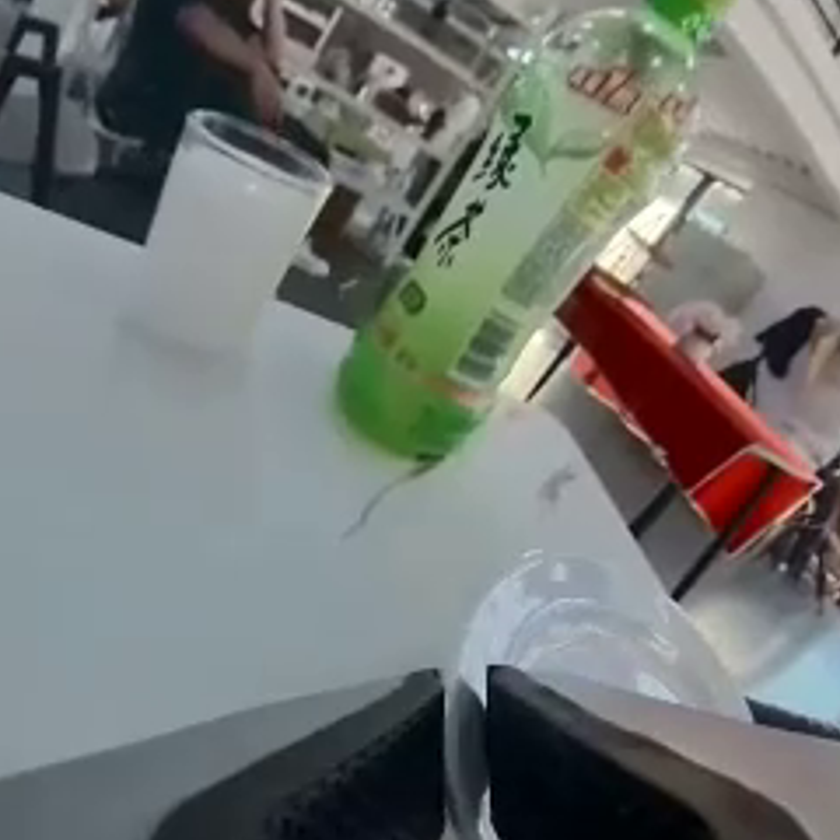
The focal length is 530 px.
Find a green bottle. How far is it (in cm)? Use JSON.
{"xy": [519, 222], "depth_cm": 17.3}
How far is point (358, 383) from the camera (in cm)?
21.3
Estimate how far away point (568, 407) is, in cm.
271.3
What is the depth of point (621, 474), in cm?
245.1
